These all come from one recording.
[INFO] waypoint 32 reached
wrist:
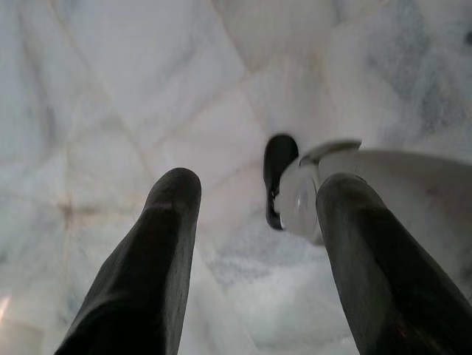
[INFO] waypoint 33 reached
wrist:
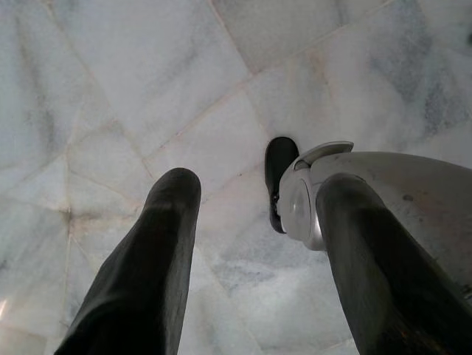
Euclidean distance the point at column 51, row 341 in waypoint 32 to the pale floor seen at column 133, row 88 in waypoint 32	0.64 metres
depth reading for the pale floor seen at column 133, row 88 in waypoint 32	0.63 metres
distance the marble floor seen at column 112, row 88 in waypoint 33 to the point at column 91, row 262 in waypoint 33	0.39 metres
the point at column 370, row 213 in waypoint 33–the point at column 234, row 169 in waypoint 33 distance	0.55 metres
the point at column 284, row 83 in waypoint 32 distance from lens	0.60 metres
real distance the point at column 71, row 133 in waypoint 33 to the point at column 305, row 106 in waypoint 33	0.50 metres
